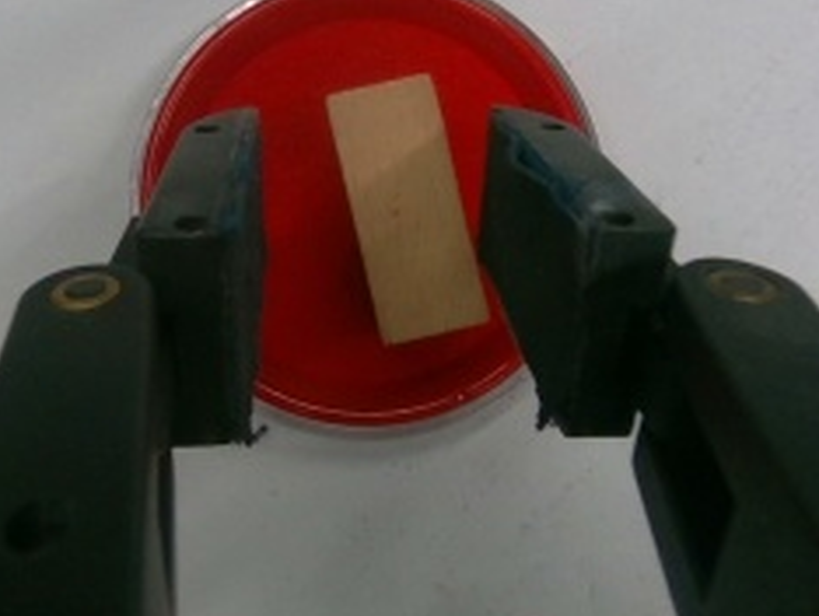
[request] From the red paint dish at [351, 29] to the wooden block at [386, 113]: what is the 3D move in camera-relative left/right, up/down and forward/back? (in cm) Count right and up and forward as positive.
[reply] [0, -2, -3]
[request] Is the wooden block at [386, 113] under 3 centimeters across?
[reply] yes
